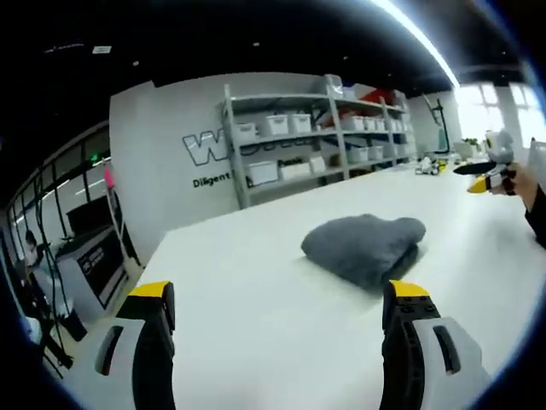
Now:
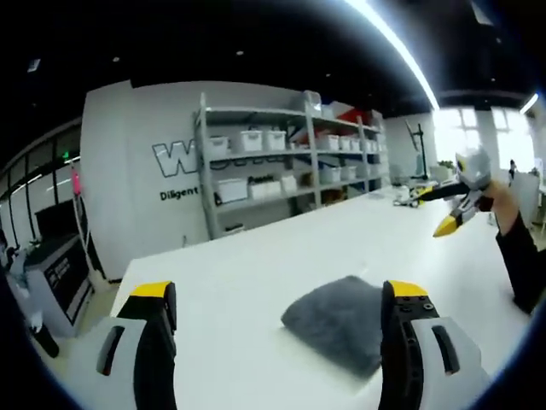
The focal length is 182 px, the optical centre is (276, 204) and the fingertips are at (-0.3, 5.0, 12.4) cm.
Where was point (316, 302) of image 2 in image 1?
[331, 231]
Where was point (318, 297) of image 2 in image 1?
[333, 227]
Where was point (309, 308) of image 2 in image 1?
[325, 235]
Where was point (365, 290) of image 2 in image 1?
[377, 221]
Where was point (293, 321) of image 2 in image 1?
[310, 247]
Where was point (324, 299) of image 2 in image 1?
[339, 229]
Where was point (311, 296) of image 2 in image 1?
[327, 226]
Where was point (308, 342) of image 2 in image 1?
[324, 266]
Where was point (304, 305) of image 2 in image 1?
[320, 232]
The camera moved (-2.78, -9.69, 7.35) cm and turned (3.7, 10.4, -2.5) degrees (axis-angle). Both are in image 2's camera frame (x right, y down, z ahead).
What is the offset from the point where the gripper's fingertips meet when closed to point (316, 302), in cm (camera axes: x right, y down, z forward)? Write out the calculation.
In image 1: (331, 231)
Lens distortion: too large to triangulate
Depth by eye ~ 27.6 cm
Right of the camera ~ 6.9 cm
Down from the camera ~ 17.0 cm
Offset = (right, down, depth) - fingertips = (6.9, 17.0, 27.6) - (-0.3, 5.0, 12.4) = (7.2, 12.0, 15.2) cm
Would closing now pinch that exact spot? no
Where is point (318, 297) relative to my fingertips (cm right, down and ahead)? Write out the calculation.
In image 1: (333, 227)
Lens distortion: too large to triangulate
Depth by eye ~ 28.6 cm
Right of the camera ~ 7.6 cm
Down from the camera ~ 16.6 cm
Offset = (right, down, depth) - fingertips = (7.6, 16.6, 28.6) - (-0.3, 5.0, 12.4) = (7.9, 11.6, 16.2) cm
Would closing now pinch that exact spot? no
